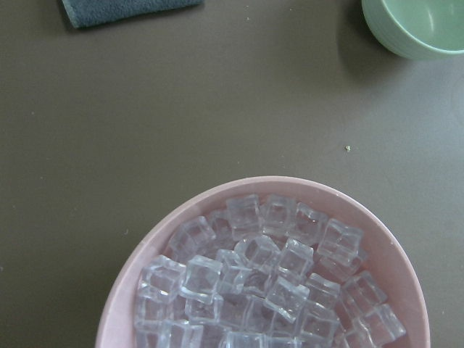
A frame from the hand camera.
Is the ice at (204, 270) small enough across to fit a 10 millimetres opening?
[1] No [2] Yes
[1] No
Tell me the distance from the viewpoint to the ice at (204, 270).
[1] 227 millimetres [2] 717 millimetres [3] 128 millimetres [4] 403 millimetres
[1] 227 millimetres
